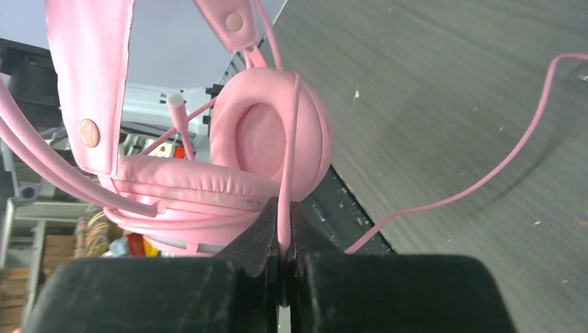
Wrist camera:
Prompt: Left or right of the claw is the pink headset at 186,201? Tell me briefly.
Response: With the gripper as reference, the pink headset at 186,201 sits to the left.

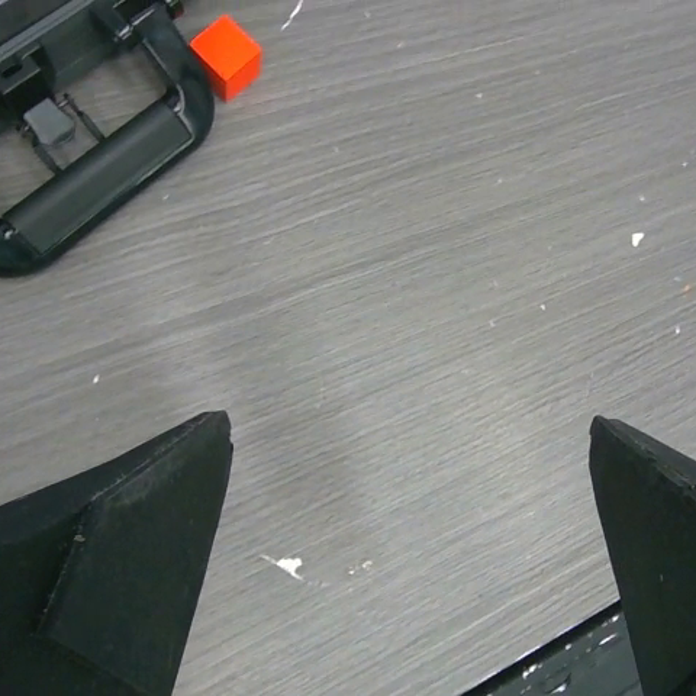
Prompt: Left or right of the claw is the orange cube at 225,47? Tell me briefly.
Response: With the gripper as reference, the orange cube at 225,47 sits to the left.

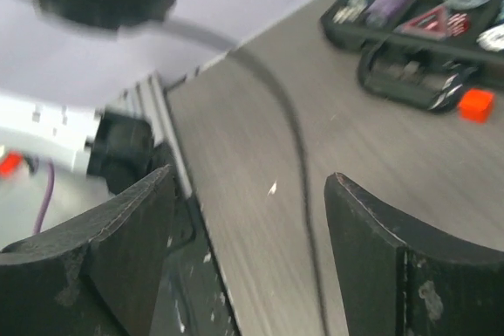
Prompt: Left or right of the claw is the orange cube at 476,103? Tell me briefly.
Response: With the gripper as reference, the orange cube at 476,103 sits to the right.

